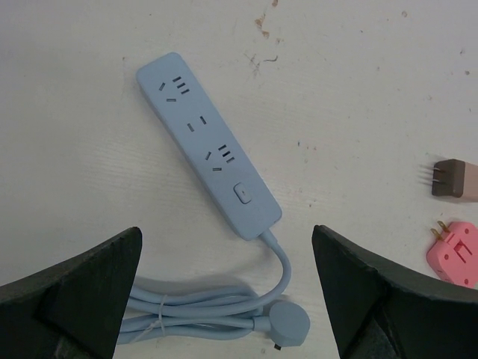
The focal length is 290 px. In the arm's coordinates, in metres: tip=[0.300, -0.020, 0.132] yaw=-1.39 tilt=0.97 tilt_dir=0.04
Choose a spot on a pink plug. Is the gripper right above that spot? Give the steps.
Pink plug: at (452, 257)
Where the gripper would land: (205, 223)
Gap right in the picture ≈ 0.260 m
Gap up in the picture ≈ -0.037 m
Picture right, in the arm's axes = (cos(yaw), sin(yaw)) = (cos(-1.39), sin(-1.39)) = (0.180, -0.984)
Picture up, in the arm's axes = (-sin(yaw), cos(yaw)) = (0.984, 0.180)
Move = gap right * picture right + gap up * picture up = 0.260 * (0.180, -0.984) + (-0.037) * (0.984, 0.180) = (0.010, -0.263) m
Goal = tip + move = (0.300, -0.020) + (0.010, -0.263) = (0.310, -0.283) m
Distance to move = sqrt(0.010^2 + (-0.263)^2) = 0.263 m
Lined up (within 0.02 m)? 0.263 >= 0.02, so no
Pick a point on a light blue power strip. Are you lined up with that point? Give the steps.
Light blue power strip: at (226, 313)
Where the gripper would land: (205, 223)
Gap right in the picture ≈ 0.015 m
Gap up in the picture ≈ -0.071 m
Picture right, in the arm's axes = (cos(yaw), sin(yaw)) = (cos(-1.39), sin(-1.39)) = (0.180, -0.984)
Picture up, in the arm's axes = (-sin(yaw), cos(yaw)) = (0.984, 0.180)
Move = gap right * picture right + gap up * picture up = 0.015 * (0.180, -0.984) + (-0.071) * (0.984, 0.180) = (-0.067, -0.028) m
Goal = tip + move = (0.300, -0.020) + (-0.067, -0.028) = (0.233, -0.048) m
Distance to move = sqrt((-0.067)^2 + (-0.028)^2) = 0.073 m
Lined up (within 0.02 m)? 0.073 >= 0.02, so no
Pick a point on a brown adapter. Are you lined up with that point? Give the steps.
Brown adapter: at (455, 176)
Where the gripper would land: (205, 223)
Gap right in the picture ≈ 0.261 m
Gap up in the picture ≈ 0.049 m
Picture right, in the arm's axes = (cos(yaw), sin(yaw)) = (cos(-1.39), sin(-1.39)) = (0.180, -0.984)
Picture up, in the arm's axes = (-sin(yaw), cos(yaw)) = (0.984, 0.180)
Move = gap right * picture right + gap up * picture up = 0.261 * (0.180, -0.984) + 0.049 * (0.984, 0.180) = (0.095, -0.248) m
Goal = tip + move = (0.300, -0.020) + (0.095, -0.248) = (0.395, -0.268) m
Distance to move = sqrt(0.095^2 + (-0.248)^2) = 0.266 m
Lined up (within 0.02 m)? 0.266 >= 0.02, so no
